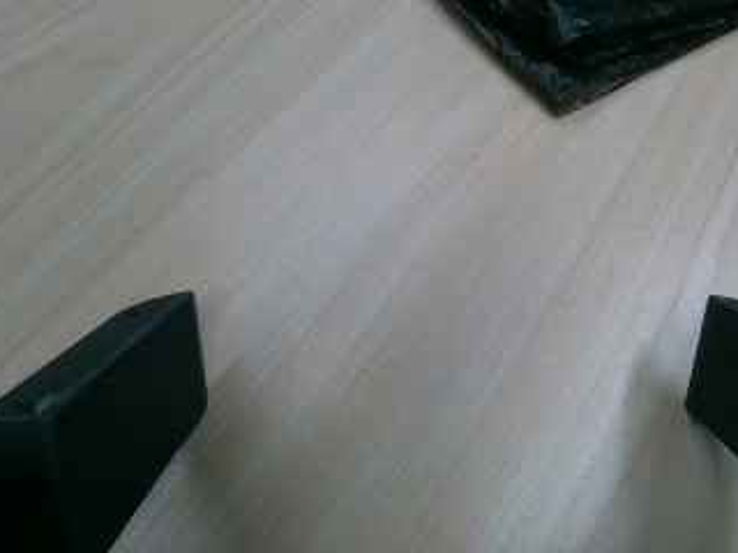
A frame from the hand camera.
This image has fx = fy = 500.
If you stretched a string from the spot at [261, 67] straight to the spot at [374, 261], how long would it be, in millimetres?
~70 mm.
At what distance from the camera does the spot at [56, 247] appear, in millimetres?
~118 mm.
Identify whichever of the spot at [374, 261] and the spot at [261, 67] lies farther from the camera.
The spot at [261, 67].
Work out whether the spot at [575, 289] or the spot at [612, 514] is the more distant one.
The spot at [575, 289].
